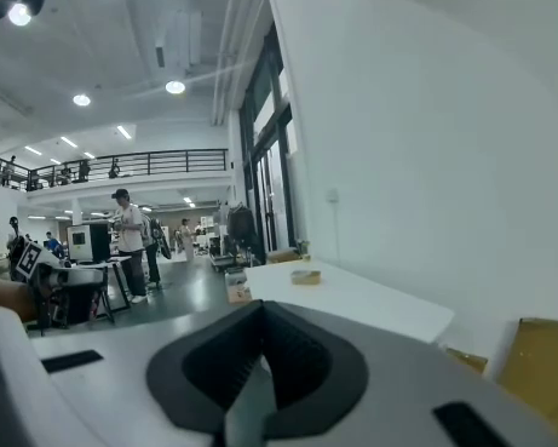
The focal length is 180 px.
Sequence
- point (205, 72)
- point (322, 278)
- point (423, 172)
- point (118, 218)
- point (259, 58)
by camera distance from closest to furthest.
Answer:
point (423, 172)
point (322, 278)
point (118, 218)
point (259, 58)
point (205, 72)

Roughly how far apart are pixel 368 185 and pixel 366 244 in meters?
0.34

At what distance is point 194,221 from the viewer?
21.148ft

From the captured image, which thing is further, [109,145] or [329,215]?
[109,145]

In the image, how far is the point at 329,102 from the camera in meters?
1.10

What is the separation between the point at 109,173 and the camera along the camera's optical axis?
4.24 metres

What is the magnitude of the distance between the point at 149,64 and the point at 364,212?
18.870 ft

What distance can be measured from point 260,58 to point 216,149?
10.293ft

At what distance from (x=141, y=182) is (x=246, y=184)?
3218 millimetres

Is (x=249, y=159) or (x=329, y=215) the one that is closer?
(x=329, y=215)

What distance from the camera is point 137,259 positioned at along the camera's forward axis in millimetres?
2291

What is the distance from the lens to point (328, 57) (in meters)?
0.98

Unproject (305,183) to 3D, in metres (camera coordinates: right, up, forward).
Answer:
(0.232, 0.342, 1.545)

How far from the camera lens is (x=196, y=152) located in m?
5.21

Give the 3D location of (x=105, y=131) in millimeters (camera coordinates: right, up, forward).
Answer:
(-5793, 3023, 4189)

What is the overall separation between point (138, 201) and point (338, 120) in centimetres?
735.6

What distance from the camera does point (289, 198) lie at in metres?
2.58

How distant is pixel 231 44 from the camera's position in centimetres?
258.4

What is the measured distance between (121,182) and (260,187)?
4.35 m

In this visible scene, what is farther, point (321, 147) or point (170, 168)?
point (170, 168)

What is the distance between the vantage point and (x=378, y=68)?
2.287ft

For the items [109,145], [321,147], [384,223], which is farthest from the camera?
[109,145]

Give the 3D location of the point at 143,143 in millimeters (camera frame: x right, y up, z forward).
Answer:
(-4381, 2553, 4706)
